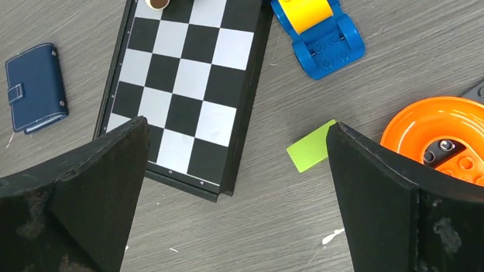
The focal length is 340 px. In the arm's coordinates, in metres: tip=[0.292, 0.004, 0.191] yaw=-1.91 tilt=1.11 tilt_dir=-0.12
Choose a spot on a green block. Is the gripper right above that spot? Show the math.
Green block: pixel (307, 153)
Where the gripper would land: (312, 138)
Error right in the picture ~ -0.005 m
Error up in the picture ~ -0.013 m
Picture right, in the arm's axes = (cos(yaw), sin(yaw)) = (cos(-1.91), sin(-1.91)) = (-0.333, -0.943)
Picture up, in the arm's axes = (-sin(yaw), cos(yaw)) = (0.943, -0.333)
Move = error right * picture right + error up * picture up = -0.005 * (-0.333, -0.943) + (-0.013) * (0.943, -0.333) = (-0.011, 0.009) m
Target = tip + move = (0.292, 0.004) + (-0.011, 0.009) = (0.281, 0.013) m
Length of the move = sqrt((-0.011)**2 + 0.009**2) = 0.014 m
Lined up (within 0.02 m)? 0.014 < 0.02, so yes
